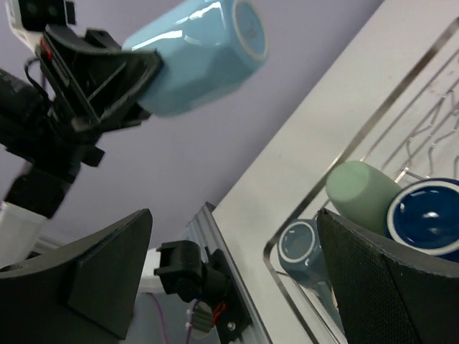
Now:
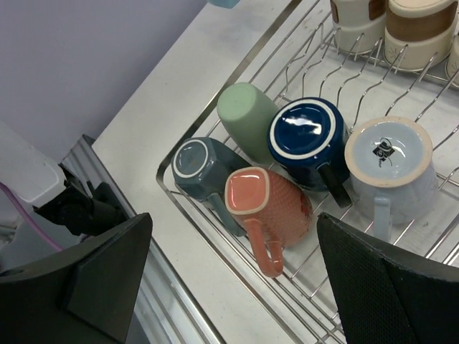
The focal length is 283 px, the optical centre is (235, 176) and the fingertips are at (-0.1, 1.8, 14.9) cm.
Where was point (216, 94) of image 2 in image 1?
[327, 171]
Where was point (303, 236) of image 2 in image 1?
out of view
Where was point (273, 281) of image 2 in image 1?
out of view
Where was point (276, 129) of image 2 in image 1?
[395, 216]
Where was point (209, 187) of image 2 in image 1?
[315, 275]
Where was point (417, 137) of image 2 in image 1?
out of view
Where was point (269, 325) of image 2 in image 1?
out of view
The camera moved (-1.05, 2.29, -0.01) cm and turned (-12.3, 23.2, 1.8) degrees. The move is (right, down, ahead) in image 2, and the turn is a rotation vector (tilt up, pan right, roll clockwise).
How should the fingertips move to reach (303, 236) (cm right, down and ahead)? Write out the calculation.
Match in image 1: out of view, so can't triangulate
Estimated depth ≈ 33.7 cm
Right of the camera = (x − centre x) × depth ÷ focal length = (303 − 235) × 33.7 ÷ 283 = 8.1 cm
Down from the camera = (y − centre y) × depth ÷ focal length = (236 − 176) × 33.7 ÷ 283 = 7.1 cm
Offset = (right, down, depth) − fingertips = (8.1, 7.1, 33.7) − (-0.1, 1.8, 14.9) = (8.2, 5.3, 18.8) cm
Would closing now pinch that exact spot? no
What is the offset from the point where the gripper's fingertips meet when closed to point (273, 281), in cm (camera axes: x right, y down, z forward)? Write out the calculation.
Match in image 1: out of view, so can't triangulate
Estimated depth ≈ 36.1 cm
Right of the camera = (x − centre x) × depth ÷ focal length = (273 − 235) × 36.1 ÷ 283 = 4.8 cm
Down from the camera = (y − centre y) × depth ÷ focal length = (281 − 176) × 36.1 ÷ 283 = 13.4 cm
Offset = (right, down, depth) − fingertips = (4.8, 13.4, 36.1) − (-0.1, 1.8, 14.9) = (4.9, 11.6, 21.2) cm
Would closing now pinch that exact spot? no
